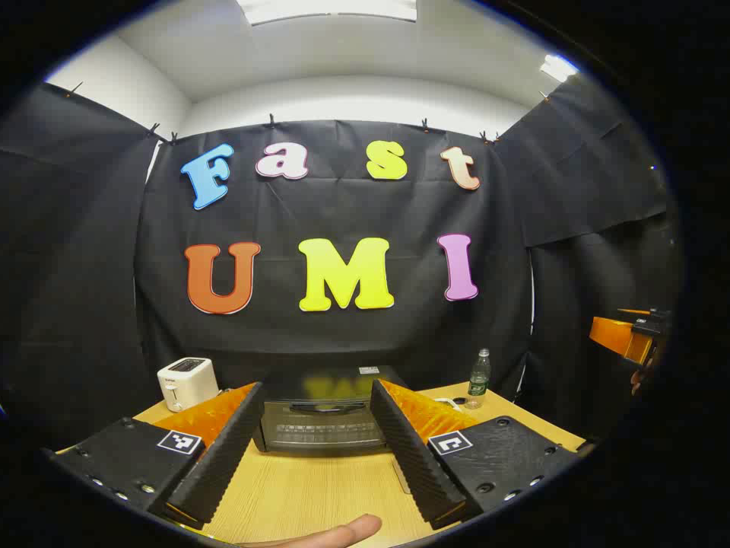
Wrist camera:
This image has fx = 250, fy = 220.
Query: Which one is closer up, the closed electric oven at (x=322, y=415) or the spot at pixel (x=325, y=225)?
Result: The closed electric oven at (x=322, y=415) is in front.
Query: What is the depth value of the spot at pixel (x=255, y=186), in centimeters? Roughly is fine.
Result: Somewhere near 86 centimeters.
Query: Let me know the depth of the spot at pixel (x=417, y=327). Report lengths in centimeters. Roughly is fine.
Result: Depth: 84 centimeters.
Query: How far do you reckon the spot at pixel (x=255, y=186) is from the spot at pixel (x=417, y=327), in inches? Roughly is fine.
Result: Looks like 35 inches.
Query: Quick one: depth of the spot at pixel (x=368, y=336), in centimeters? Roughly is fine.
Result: Close to 81 centimeters.
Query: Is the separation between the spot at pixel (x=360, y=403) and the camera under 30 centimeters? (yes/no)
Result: No.
